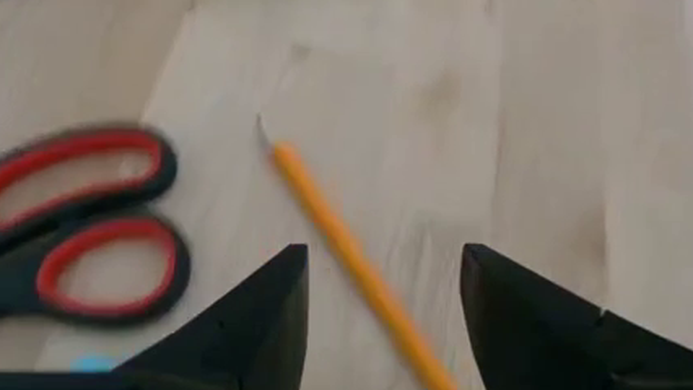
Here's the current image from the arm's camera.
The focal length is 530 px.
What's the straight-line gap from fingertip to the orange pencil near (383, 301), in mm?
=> 74 millimetres
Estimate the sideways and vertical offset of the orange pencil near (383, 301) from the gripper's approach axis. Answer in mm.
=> 7 millimetres to the right, 48 millimetres down
